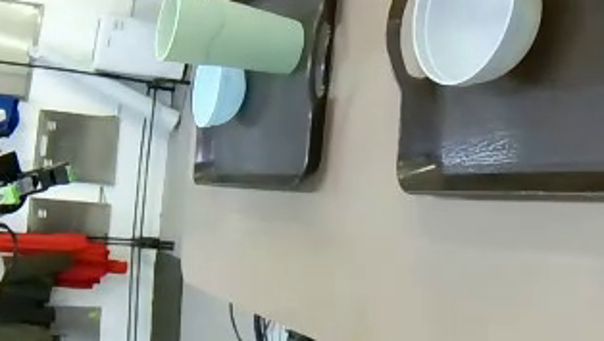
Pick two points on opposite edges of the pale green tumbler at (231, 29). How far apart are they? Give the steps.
Actual size: about 7.1 cm
Opposite edges: (226, 65), (235, 2)
Apparent size = sqrt((235 - 226)^2 + (65 - 2)^2) = 64 px
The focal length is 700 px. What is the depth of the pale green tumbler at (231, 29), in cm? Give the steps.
Depth = focal length * actual size / apparent size = 700 * 7.1 / 64 = 77.7 cm
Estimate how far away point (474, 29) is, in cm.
50.3
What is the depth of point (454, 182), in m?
0.539
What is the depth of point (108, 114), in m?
4.061
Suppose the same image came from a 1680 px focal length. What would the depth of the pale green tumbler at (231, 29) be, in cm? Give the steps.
Depth = focal length * actual size / apparent size = 1680 * 7.1 / 64 = 186.4 cm
